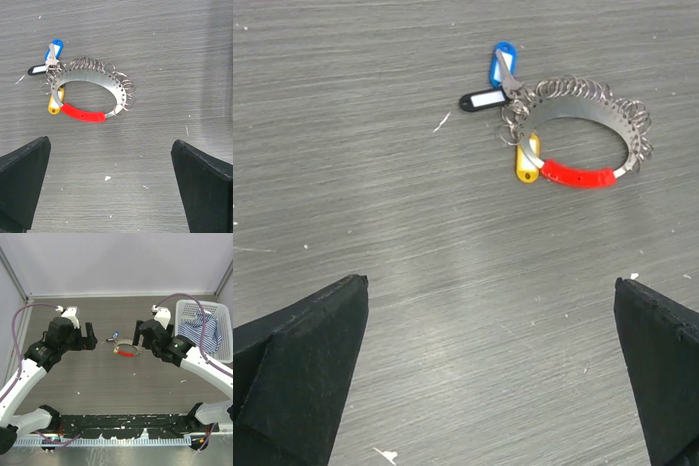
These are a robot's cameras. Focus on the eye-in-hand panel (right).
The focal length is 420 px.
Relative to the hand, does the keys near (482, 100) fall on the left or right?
It's left for the keys near (482, 100).
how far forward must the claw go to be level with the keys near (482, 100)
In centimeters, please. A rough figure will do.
Roughly 26 cm ahead of the tips.
